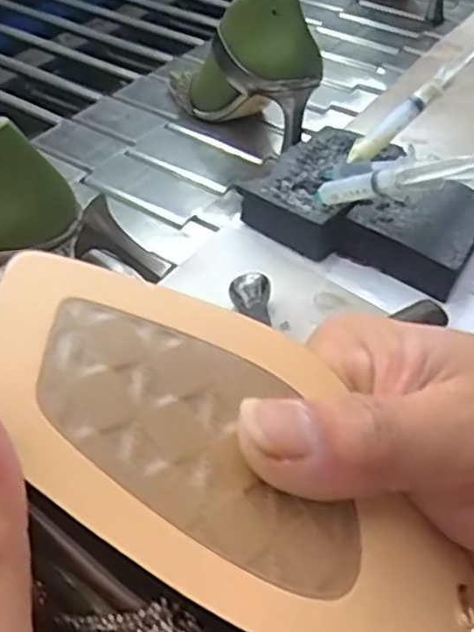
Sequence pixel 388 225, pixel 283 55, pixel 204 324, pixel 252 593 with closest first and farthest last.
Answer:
pixel 252 593
pixel 204 324
pixel 388 225
pixel 283 55

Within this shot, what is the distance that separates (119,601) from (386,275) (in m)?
0.394

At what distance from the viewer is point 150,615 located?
0.138m

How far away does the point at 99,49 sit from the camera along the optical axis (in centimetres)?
91.6

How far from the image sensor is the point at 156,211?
64.9 cm

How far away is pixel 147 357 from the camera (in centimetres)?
16.7

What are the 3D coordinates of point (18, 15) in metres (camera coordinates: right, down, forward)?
(-0.316, -0.435, 0.990)

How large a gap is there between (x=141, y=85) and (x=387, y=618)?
0.769 metres

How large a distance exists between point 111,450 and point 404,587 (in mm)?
79

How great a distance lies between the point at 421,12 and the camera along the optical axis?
98.3cm

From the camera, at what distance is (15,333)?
0.146 metres

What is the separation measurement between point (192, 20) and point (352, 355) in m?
0.896

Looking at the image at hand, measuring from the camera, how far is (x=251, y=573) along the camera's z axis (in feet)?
0.477

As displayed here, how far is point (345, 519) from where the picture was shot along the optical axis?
0.549 ft

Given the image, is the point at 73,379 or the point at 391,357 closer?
the point at 73,379

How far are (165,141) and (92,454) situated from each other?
637mm

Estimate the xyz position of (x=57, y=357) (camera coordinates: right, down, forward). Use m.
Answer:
(-0.039, 0.009, 0.152)

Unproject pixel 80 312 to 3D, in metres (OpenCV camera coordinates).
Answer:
(-0.037, -0.001, 0.166)

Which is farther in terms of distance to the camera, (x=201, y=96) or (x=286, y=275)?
(x=201, y=96)

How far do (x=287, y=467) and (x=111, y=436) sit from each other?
0.039 metres

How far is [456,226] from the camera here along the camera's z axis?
1.607ft

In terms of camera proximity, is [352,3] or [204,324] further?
[352,3]

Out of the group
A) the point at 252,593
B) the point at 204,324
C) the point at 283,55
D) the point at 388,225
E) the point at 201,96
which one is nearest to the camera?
the point at 252,593
